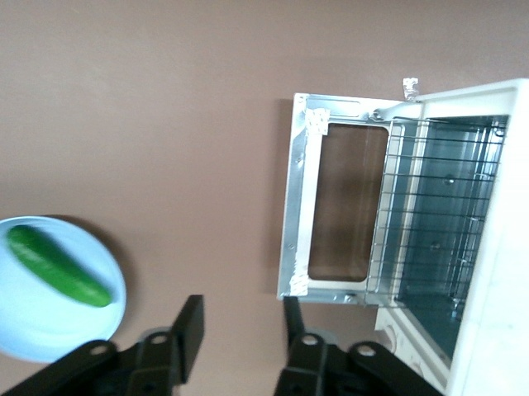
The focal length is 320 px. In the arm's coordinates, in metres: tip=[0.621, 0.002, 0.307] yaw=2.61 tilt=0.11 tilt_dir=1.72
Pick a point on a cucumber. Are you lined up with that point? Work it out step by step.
Cucumber: pixel (39, 253)
Going straight down, the gripper lands at: (247, 191)
Offset right in the image ~ -0.282 m
Offset up in the image ~ -0.069 m
Image right, in the arm's axes = (cos(yaw), sin(yaw)) = (cos(2.61), sin(2.61)) = (-0.862, 0.507)
Image up, in the arm's axes = (-sin(yaw), cos(yaw)) = (-0.507, -0.862)
Move = offset right * image right + offset up * image up = -0.282 * (-0.862, 0.507) + (-0.069) * (-0.507, -0.862) = (0.278, -0.083) m
Goal = tip + move = (0.621, 0.002) + (0.278, -0.083) = (0.899, -0.081) m
Length of the move = sqrt(0.278**2 + (-0.083)**2) = 0.290 m
Lined up (within 0.02 m)? 0.290 >= 0.02, so no
